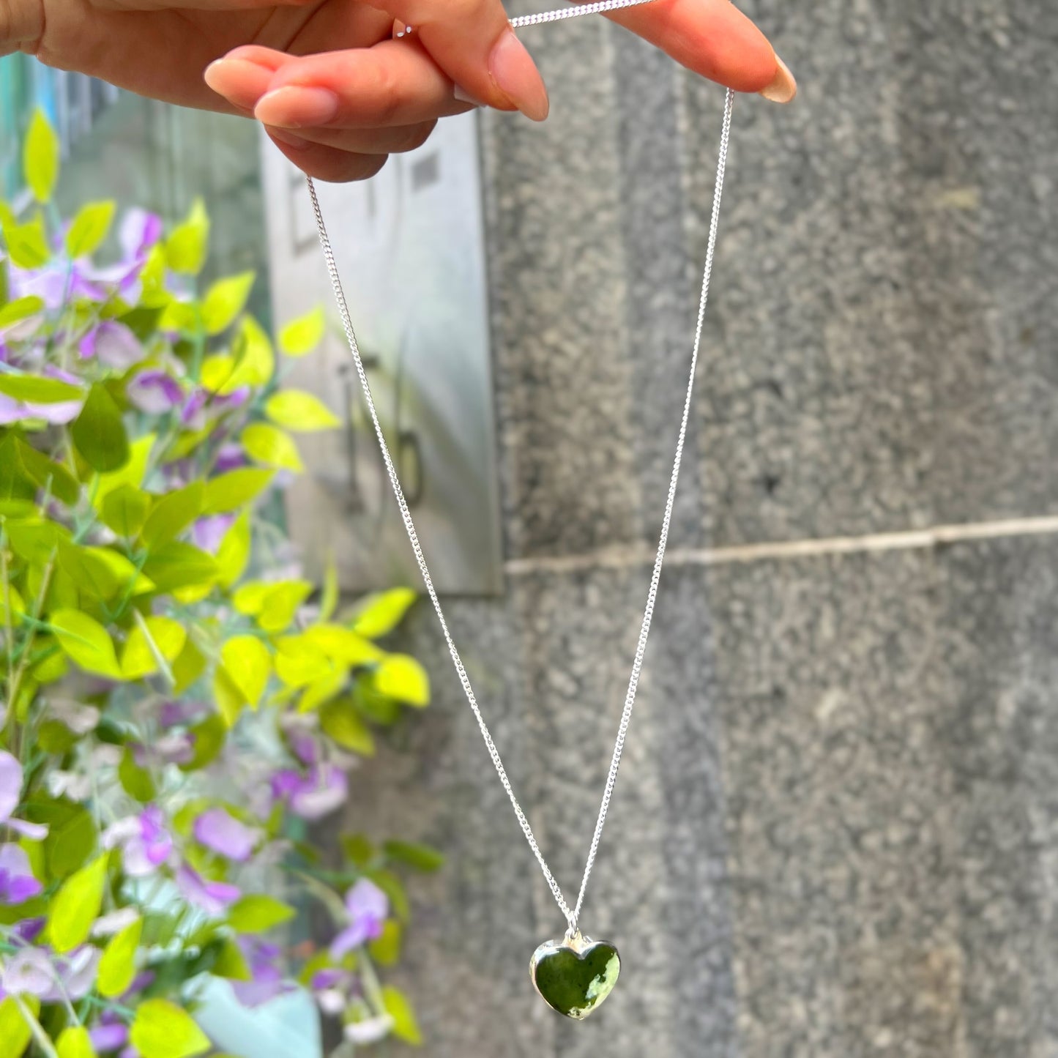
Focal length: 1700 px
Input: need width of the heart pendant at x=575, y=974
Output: Maybe 2.2 cm.
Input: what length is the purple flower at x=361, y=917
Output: 3.1 cm, roughly.
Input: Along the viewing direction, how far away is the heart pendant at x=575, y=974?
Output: Its depth is about 45.3 cm.
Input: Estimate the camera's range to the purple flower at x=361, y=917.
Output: About 65.3 cm.
